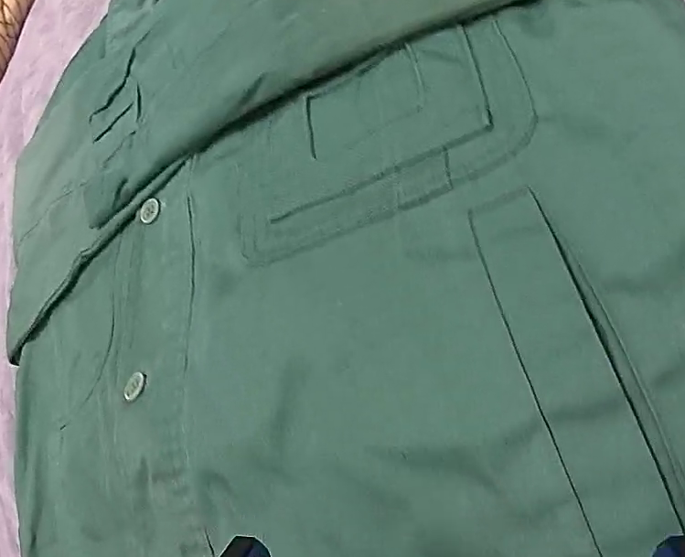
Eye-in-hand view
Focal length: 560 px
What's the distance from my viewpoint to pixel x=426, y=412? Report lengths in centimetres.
About 15.8 centimetres from the camera.

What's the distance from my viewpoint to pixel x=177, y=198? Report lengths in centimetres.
About 29.7 centimetres from the camera.

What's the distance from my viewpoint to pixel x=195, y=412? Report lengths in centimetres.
About 22.5 centimetres from the camera.

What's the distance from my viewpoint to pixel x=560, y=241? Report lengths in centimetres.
About 15.3 centimetres from the camera.

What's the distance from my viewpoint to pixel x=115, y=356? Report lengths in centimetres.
About 29.7 centimetres from the camera.

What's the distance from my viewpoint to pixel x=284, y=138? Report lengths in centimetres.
About 25.2 centimetres from the camera.

